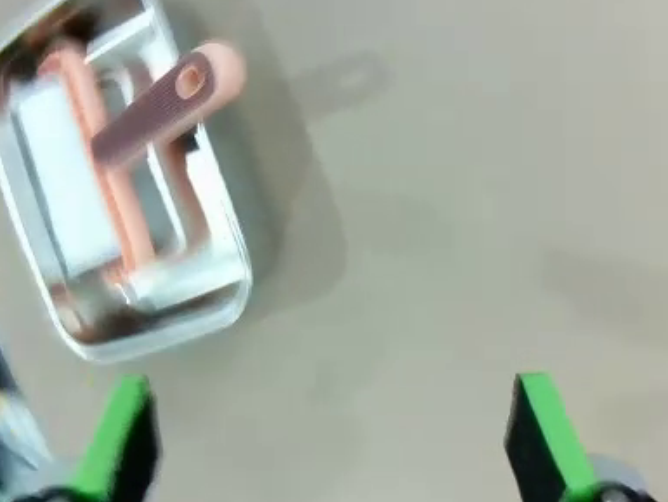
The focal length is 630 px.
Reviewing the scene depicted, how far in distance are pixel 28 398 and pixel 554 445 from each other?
15.98 inches

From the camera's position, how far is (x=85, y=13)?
0.978 ft

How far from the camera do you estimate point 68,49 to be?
304 millimetres

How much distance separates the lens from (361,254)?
1.043 ft

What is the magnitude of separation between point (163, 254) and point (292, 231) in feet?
0.27

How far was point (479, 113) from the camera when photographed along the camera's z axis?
287 millimetres

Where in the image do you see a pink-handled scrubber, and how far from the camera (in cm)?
[155, 115], 25.4 cm

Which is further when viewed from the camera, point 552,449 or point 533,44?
point 533,44

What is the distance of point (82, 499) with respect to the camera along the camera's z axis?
0.326ft

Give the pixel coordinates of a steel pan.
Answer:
(226,240)

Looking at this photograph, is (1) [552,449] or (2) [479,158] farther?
(2) [479,158]

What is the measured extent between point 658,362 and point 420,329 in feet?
0.41

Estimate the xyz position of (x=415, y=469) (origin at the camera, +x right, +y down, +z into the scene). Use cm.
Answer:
(4.5, 12.2, 33.4)

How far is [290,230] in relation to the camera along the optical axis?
0.33m

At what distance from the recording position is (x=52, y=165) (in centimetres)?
31.4

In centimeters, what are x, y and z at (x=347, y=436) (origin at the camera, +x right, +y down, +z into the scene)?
(0.8, 10.4, 34.1)

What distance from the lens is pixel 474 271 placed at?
0.30 meters

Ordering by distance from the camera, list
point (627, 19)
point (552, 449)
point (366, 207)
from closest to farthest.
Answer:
point (552, 449) < point (627, 19) < point (366, 207)

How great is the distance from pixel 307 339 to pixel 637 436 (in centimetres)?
18.5
